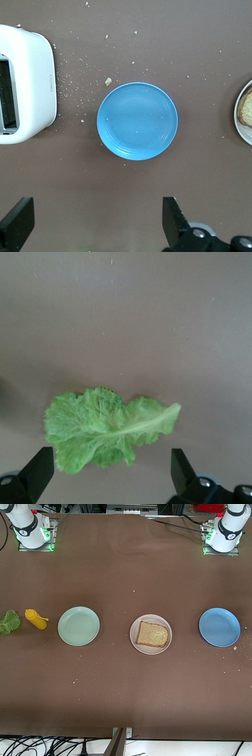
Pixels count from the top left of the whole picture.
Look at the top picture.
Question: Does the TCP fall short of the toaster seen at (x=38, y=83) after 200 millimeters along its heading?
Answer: yes

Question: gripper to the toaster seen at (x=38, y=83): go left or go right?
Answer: left

